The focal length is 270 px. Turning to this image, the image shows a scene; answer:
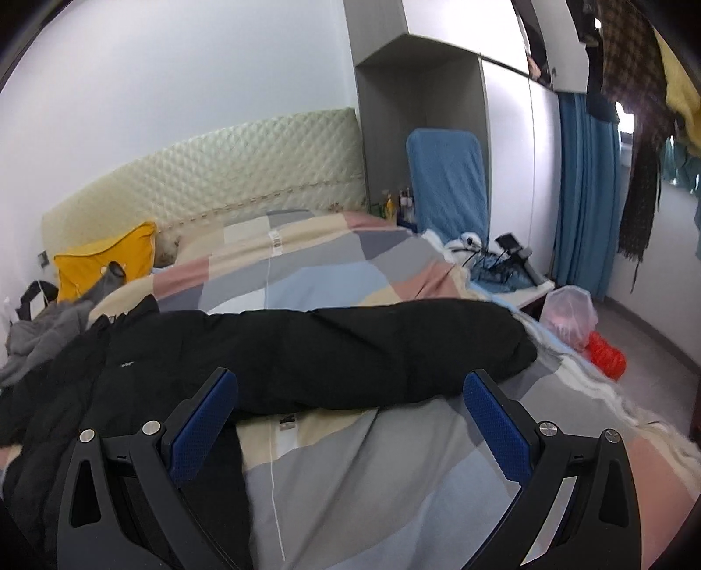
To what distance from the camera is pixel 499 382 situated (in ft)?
0.951

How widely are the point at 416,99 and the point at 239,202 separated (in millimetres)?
1010

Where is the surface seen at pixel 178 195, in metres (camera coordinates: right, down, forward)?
(-0.714, -0.410, 0.926)

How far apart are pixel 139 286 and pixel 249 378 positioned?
0.604 m

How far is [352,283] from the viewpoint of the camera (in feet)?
1.875

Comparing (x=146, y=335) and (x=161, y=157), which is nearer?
(x=146, y=335)

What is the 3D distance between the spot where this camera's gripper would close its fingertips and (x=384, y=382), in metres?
0.180

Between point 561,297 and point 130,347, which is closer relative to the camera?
point 130,347

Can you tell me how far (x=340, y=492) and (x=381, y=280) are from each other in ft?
1.390

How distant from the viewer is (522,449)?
58 mm

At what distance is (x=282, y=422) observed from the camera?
0.302 metres

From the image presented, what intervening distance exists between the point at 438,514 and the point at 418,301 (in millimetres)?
296

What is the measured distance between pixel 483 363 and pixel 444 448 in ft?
0.372

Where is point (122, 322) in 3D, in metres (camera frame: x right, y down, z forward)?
(-0.486, 0.067, 0.428)

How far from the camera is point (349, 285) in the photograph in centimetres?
56.6

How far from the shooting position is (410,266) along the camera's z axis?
59.0 cm

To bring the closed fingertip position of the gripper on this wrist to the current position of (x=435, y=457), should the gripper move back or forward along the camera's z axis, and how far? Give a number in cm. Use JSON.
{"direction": "forward", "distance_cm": 10.0}

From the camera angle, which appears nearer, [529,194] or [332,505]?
[332,505]

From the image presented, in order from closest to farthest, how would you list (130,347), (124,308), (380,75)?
(130,347), (124,308), (380,75)

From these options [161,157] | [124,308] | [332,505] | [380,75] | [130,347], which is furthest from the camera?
[380,75]

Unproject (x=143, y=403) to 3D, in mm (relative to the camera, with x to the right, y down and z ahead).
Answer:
(-285, 155, 272)

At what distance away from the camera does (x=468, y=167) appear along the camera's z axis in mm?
873

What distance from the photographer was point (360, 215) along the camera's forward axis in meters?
0.913

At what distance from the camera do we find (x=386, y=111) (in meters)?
1.073

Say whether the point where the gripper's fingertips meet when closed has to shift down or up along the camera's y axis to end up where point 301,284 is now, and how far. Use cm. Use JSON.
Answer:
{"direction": "up", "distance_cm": 5.2}

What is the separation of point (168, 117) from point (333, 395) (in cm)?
130.5

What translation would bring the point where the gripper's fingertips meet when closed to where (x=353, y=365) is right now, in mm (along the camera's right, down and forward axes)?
(7, 51, 184)
